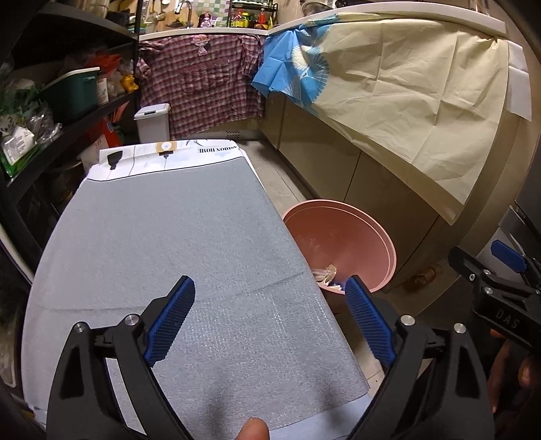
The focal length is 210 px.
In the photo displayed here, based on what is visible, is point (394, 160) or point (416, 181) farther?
point (394, 160)

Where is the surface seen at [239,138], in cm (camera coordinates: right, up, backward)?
(-23.1, 60.5, -143.9)

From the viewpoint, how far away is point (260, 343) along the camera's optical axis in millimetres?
198

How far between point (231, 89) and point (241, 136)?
0.388m

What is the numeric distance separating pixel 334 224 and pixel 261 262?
28.8 centimetres

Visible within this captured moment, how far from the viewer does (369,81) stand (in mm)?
398

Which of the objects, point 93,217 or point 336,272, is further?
point 336,272

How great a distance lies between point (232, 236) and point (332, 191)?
0.517m

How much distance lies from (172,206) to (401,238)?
52.6cm

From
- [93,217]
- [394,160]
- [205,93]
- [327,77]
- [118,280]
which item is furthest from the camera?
[205,93]

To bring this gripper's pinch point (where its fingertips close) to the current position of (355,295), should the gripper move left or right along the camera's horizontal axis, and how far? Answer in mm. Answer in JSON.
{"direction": "right", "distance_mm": 43}

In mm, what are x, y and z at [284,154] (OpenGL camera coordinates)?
(71, 354, -1077)

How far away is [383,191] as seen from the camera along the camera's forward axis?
0.491m

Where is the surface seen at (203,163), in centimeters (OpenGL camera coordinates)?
(-16.6, 14.1, -48.1)

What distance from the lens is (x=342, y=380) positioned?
0.162 metres

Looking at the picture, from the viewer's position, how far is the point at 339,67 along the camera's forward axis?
18.32 inches

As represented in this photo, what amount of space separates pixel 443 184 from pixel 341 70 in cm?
43.5

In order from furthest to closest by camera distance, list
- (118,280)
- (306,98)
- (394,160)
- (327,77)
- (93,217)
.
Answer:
1. (306,98)
2. (327,77)
3. (394,160)
4. (93,217)
5. (118,280)

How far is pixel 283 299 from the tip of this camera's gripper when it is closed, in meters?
0.124

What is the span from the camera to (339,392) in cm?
15.3

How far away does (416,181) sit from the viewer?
1.071 feet

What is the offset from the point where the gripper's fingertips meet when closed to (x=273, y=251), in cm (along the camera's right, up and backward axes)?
(0.3, -0.8, -16.0)

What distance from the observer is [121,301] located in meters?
0.202

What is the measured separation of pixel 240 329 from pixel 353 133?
1.655 ft

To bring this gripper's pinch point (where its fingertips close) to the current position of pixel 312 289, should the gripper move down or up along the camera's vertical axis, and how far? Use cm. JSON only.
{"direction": "down", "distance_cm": 5.1}

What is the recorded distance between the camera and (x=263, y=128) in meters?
1.298
